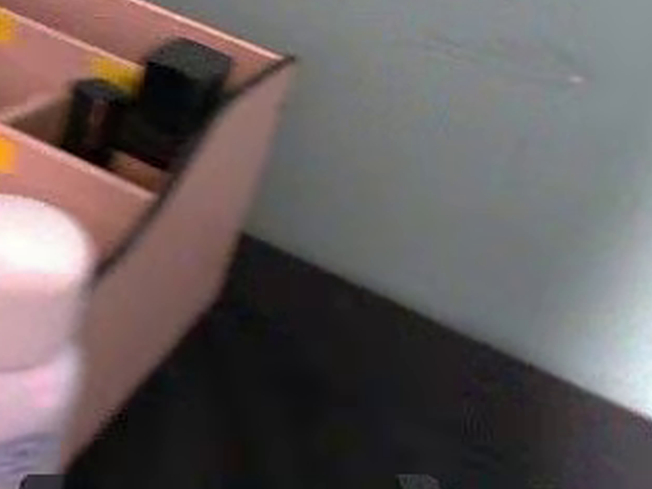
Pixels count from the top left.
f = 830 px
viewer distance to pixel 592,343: 50.0 centimeters
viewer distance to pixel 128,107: 30.3 centimeters
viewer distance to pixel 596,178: 46.3 centimeters
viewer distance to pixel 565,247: 48.2 centimeters
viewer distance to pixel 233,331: 41.8 centimeters
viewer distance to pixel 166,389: 36.3 centimeters
